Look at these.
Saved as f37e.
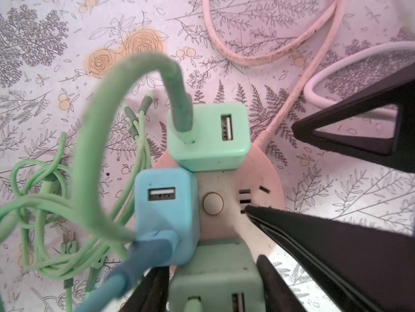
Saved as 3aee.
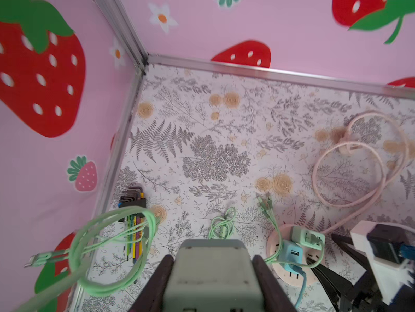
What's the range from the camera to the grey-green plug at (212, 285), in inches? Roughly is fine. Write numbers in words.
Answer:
Three inches.
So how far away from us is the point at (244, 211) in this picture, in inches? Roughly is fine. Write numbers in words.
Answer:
Fifteen inches.
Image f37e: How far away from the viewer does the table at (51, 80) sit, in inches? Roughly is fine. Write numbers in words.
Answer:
Seven inches.
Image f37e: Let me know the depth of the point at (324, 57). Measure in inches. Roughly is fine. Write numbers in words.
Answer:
Six inches.
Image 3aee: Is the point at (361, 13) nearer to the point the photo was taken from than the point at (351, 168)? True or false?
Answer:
True.
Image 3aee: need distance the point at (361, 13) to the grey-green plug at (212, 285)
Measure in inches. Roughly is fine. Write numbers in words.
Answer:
Eighteen inches.
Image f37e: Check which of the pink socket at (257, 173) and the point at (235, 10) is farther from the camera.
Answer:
The point at (235, 10).
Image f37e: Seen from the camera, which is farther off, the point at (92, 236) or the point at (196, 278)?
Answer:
The point at (92, 236).
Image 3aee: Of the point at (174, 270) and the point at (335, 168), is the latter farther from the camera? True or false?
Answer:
True.
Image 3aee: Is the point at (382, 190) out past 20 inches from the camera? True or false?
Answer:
False.
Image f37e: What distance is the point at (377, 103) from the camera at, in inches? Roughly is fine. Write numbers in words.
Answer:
Three inches.
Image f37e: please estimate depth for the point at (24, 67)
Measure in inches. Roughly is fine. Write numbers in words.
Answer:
Seven inches.
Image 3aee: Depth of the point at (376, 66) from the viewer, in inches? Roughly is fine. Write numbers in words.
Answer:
Fifteen inches.
